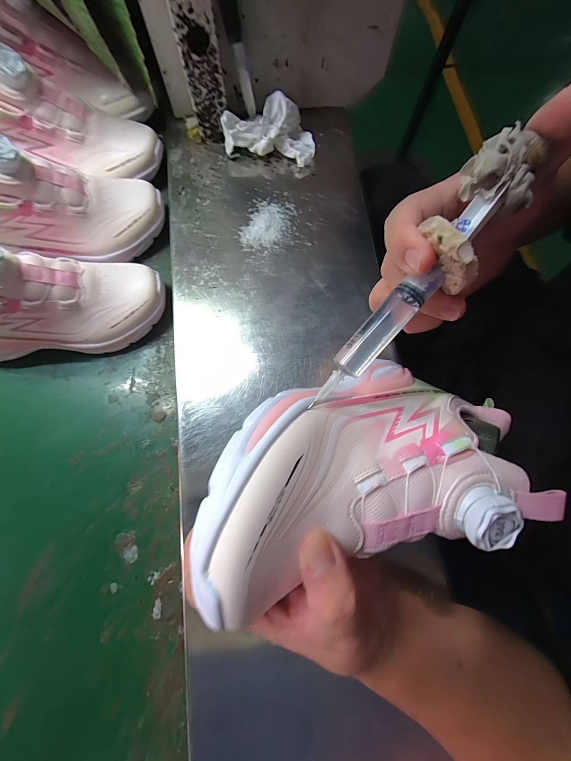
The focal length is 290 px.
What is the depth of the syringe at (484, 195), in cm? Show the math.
Edges: (537, 134), (308, 409)
True size ≈ 17.0 cm
Size in the image = sqrt((537 - 308)^2 + (409 - 134)^2) = 358 px
Depth = focal length * true size / size in the image = 290 * 17.0 / 358 = 13.8 cm
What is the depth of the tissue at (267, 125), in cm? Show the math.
Edges: (223, 134), (312, 134)
True size ≈ 10.8 cm
Size in the image = 312 - 223 = 89 px
Depth = focal length * true size / size in the image = 290 * 10.8 / 89 = 35.2 cm
